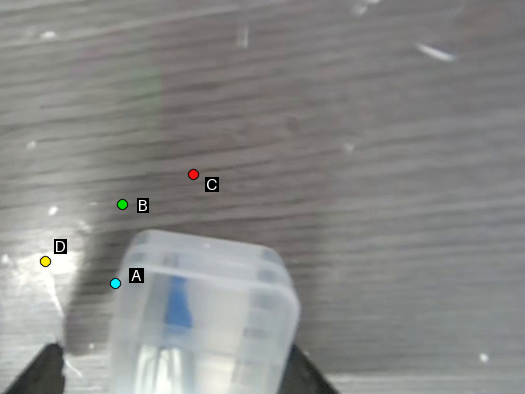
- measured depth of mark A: 8.6 cm
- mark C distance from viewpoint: 7.8 cm
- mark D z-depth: 8.1 cm
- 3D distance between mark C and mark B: 2.0 cm
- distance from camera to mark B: 7.8 cm
